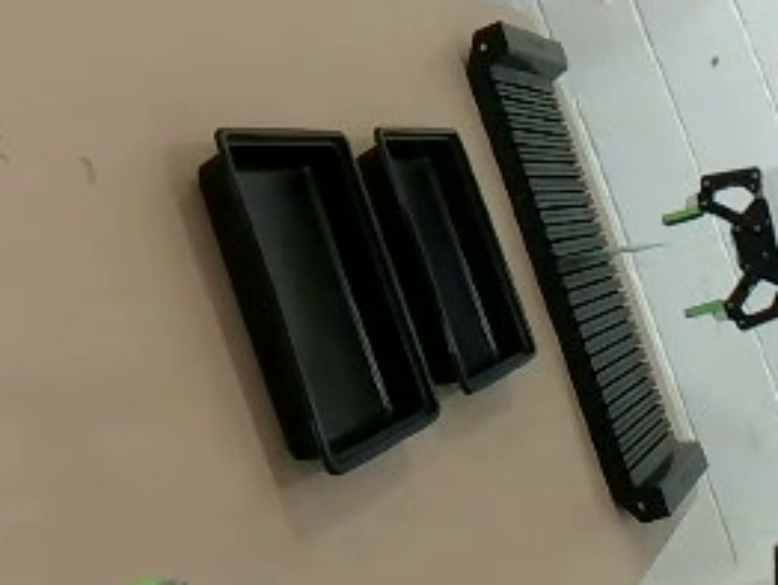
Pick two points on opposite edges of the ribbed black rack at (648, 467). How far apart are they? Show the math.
Actual size ≈ 47.7 cm
Opposite edges: (500, 25), (670, 511)
Size in the image = √((670 − 500)² + (511 − 25)²) = 515 px
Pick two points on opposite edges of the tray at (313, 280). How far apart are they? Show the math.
Actual size ≈ 19.0 cm
Opposite edges: (261, 130), (373, 456)
Size in the image = √((373 − 261)² + (456 − 130)²) = 345 px
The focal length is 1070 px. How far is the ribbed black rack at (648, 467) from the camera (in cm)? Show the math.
Depth = focal length × actual size ÷ size in the image = 1070 × 47.7 ÷ 515 = 99.1 cm
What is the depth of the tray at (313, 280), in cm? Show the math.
Depth = focal length × actual size ÷ size in the image = 1070 × 19.0 ÷ 345 = 58.9 cm
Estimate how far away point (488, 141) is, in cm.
96.9
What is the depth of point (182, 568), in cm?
44.7
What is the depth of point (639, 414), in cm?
101.6
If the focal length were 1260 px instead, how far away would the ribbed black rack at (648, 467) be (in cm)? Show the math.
Depth = focal length × actual size ÷ size in the image = 1260 × 47.7 ÷ 515 = 116.7 cm
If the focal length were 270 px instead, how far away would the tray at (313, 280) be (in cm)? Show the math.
Depth = focal length × actual size ÷ size in the image = 270 × 19.0 ÷ 345 = 14.9 cm
